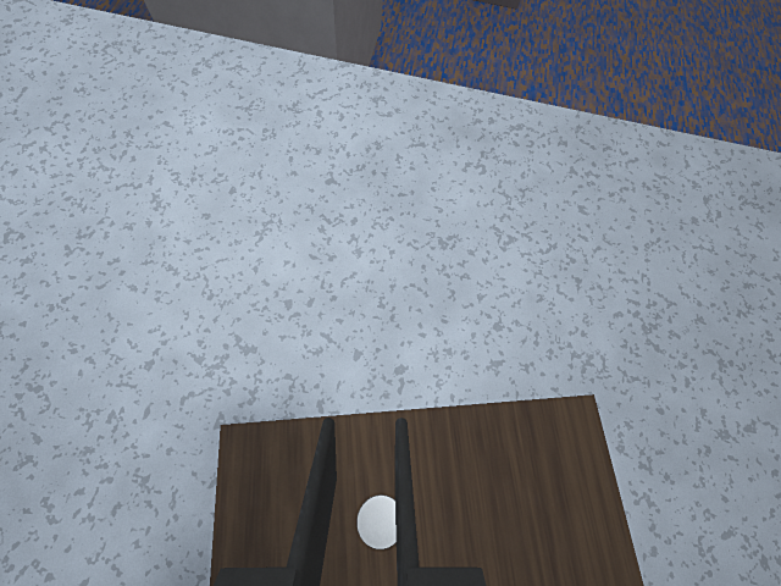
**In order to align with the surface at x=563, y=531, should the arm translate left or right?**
right

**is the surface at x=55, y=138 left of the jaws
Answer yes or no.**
yes

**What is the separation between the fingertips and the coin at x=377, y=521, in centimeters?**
approx. 12.1 centimeters

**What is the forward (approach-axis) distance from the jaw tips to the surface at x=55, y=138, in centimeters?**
approx. 21.4 centimeters

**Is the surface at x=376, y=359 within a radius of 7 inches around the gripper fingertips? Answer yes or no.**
yes

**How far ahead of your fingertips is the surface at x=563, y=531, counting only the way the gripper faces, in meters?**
approx. 0.070 meters

